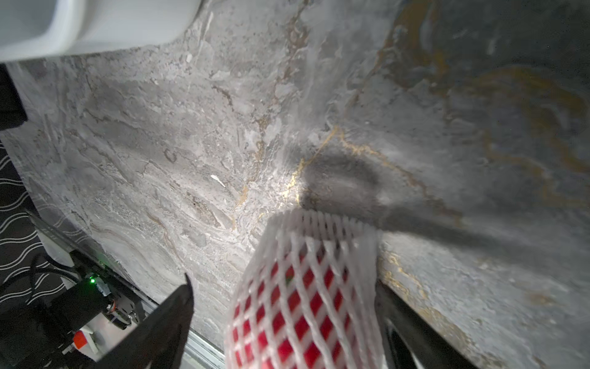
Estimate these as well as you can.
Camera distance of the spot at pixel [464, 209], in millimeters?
94 mm

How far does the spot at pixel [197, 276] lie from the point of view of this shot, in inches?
8.9 in

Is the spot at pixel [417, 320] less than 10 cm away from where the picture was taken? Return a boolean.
true

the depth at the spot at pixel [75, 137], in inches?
9.4 in

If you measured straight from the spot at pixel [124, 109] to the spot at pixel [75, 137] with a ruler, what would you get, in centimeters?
12.0 cm

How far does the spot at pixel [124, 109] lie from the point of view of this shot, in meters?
0.179 m

